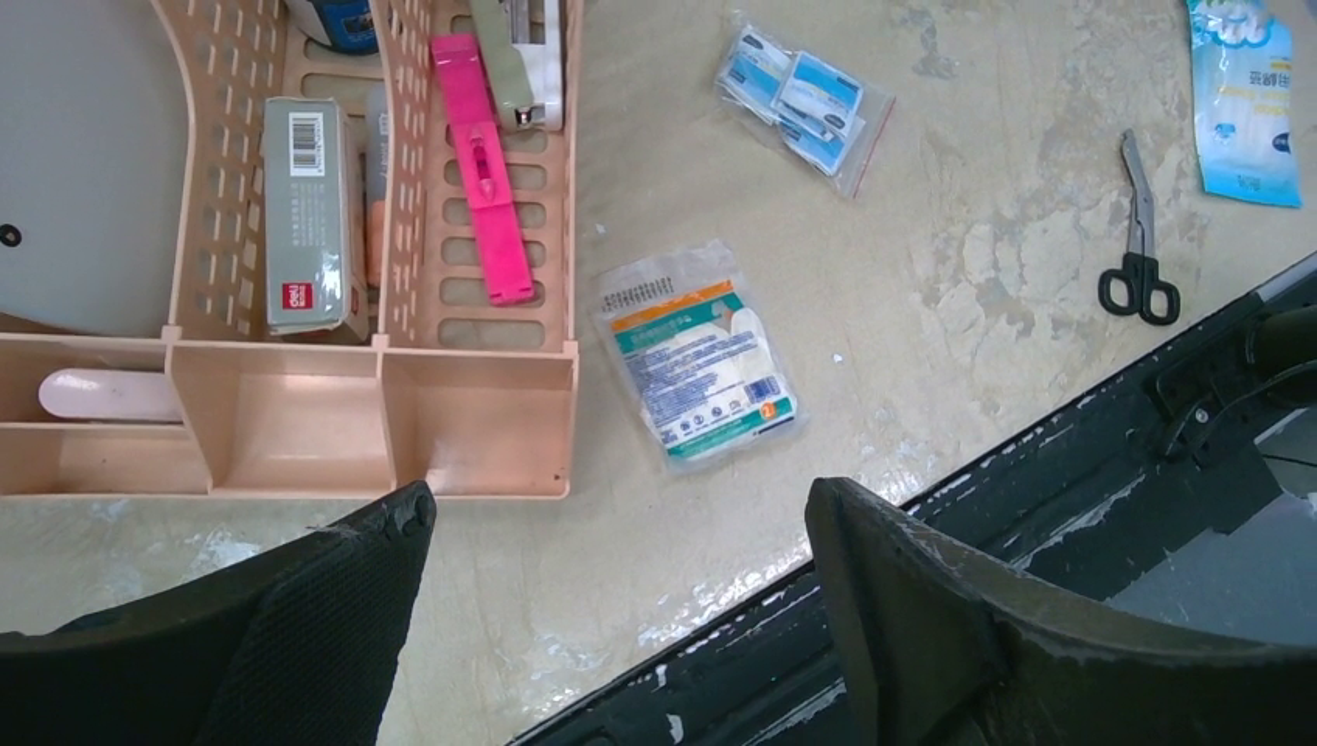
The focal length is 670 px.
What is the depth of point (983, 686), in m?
0.081
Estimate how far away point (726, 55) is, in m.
0.433
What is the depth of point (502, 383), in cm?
35.3
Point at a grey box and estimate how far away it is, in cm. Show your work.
Pixel: (312, 159)
Opposite edges: (311, 100), (318, 332)
Apparent span = sqrt((318 - 311)^2 + (332 - 100)^2) = 232 px
Physical span ≈ 11.3 cm
Depth = focal length * physical span / apparent span = 670 * 11.3 / 232 = 32.6 cm
